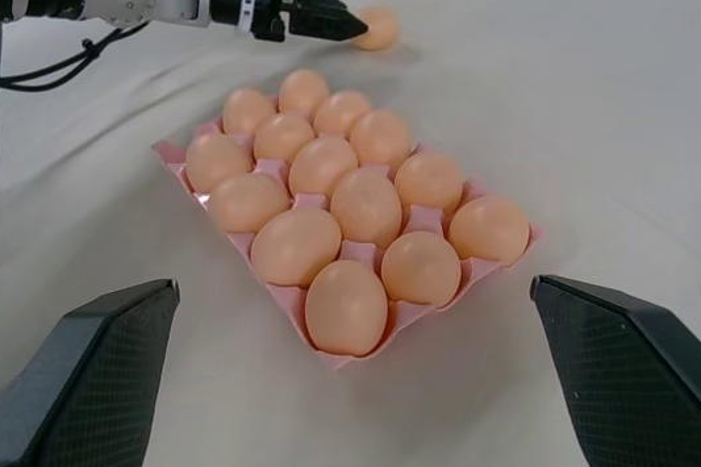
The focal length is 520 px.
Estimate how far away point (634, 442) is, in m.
0.07
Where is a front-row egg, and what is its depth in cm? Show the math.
Location: (420, 267)
Opposite edges: (382, 262), (461, 274)
Apparent size = √((461 − 382)² + (274 − 262)²) = 80 px
Actual size ≈ 3.9 cm
Distance from the camera = focal length × actual size / apparent size = 520 × 3.9 / 80 = 25.4 cm
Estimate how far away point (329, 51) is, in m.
0.51
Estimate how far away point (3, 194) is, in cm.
38.6
